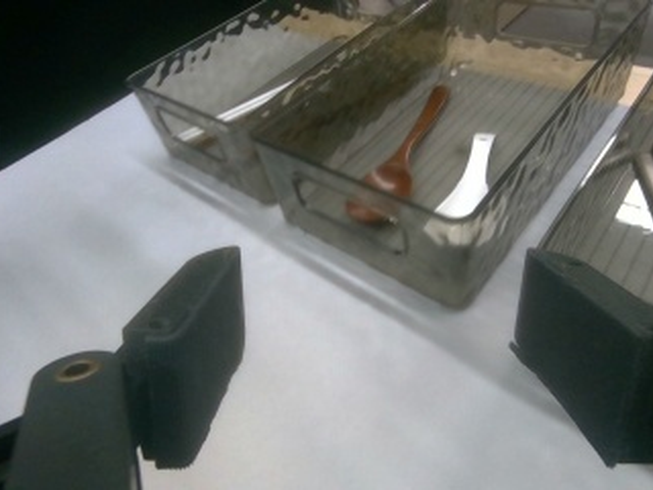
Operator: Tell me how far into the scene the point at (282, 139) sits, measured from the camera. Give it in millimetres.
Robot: 304 mm from the camera.
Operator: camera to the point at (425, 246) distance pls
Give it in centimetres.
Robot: Approximately 22.3 cm.
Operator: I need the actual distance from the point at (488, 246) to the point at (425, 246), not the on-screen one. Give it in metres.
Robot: I get 0.036 m.
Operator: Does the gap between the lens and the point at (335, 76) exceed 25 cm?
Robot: Yes
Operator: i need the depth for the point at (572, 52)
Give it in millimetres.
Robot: Its depth is about 359 mm.
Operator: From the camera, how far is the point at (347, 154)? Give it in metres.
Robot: Somewhere near 0.363 m.
